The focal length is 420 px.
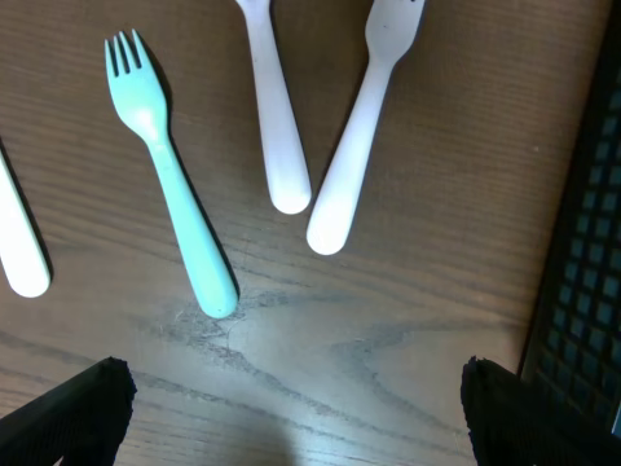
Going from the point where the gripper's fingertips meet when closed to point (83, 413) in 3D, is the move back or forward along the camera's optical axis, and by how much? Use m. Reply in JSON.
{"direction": "back", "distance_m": 0.018}

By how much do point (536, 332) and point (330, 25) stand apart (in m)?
0.202

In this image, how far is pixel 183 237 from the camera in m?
0.225

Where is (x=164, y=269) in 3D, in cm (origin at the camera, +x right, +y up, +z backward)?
(-8.2, -2.1, -23.4)

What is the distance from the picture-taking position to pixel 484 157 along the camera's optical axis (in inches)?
9.17

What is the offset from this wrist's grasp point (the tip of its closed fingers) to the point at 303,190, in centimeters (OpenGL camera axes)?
(0.1, 5.6, -12.8)

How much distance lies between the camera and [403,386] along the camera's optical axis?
0.824 feet

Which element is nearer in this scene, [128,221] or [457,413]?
[128,221]

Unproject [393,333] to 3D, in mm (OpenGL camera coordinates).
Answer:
(48, -58, -246)

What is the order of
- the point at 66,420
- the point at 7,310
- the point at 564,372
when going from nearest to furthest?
the point at 66,420 < the point at 564,372 < the point at 7,310

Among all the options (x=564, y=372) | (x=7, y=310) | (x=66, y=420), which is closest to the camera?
(x=66, y=420)

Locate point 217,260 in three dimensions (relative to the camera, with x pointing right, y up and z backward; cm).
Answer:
(-5.1, -1.5, -22.9)

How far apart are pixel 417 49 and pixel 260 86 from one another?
0.085m

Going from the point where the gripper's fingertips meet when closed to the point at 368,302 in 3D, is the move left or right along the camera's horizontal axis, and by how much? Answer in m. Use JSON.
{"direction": "right", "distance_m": 0.038}

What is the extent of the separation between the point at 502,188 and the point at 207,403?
0.210m

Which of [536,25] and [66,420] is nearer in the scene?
[66,420]

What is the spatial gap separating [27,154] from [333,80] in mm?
170

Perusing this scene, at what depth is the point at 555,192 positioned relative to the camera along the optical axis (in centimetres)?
23.8

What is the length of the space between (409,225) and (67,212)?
0.190m

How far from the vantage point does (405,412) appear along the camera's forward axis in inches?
9.99

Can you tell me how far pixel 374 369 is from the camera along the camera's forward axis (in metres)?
0.249

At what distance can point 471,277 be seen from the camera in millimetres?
243

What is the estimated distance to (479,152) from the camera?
0.232m

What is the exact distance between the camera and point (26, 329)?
0.235 m

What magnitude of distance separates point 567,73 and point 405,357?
179 millimetres

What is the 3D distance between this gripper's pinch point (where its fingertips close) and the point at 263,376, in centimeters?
16.1

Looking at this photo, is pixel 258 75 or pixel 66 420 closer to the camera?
pixel 66 420
